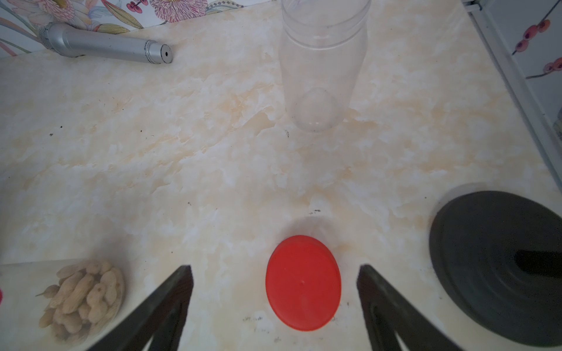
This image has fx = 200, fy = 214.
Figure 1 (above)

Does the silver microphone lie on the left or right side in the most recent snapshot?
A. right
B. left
B
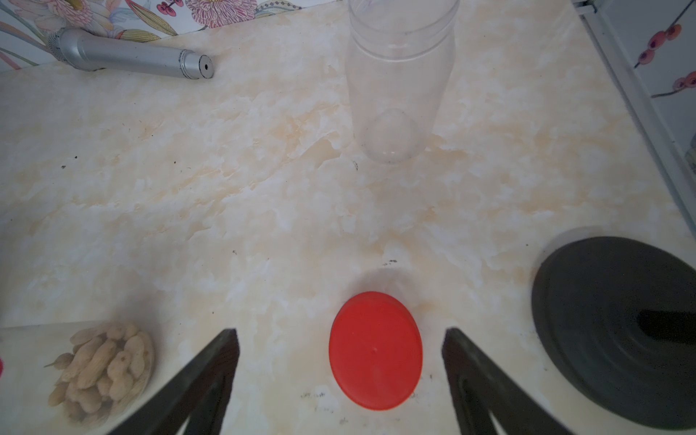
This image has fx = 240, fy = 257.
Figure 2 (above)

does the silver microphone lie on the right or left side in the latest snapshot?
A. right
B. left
B
